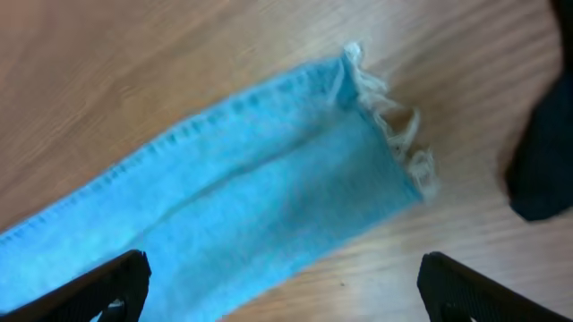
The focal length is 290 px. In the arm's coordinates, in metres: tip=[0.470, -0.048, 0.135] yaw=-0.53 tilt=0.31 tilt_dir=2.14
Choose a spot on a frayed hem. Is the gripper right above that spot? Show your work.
Frayed hem: at (393, 134)
Going straight down, the gripper lands at: (334, 155)
Gap right in the picture ≈ 0.041 m
Gap up in the picture ≈ 0.019 m
Picture right, in the arm's axes = (cos(yaw), sin(yaw)) = (cos(-0.53), sin(-0.53)) = (0.863, -0.506)
Picture up, in the arm's axes = (-sin(yaw), cos(yaw)) = (0.506, 0.863)
Move = gap right × picture right + gap up × picture up = 0.041 × (0.863, -0.506) + 0.019 × (0.506, 0.863) = (0.045, -0.004) m
Goal = tip + move = (0.470, -0.048) + (0.045, -0.004) = (0.515, -0.052) m
Distance to move = √(0.045² + (-0.004)²) = 0.045 m
Lined up (within 0.02 m)? 0.045 ≥ 0.02, so no
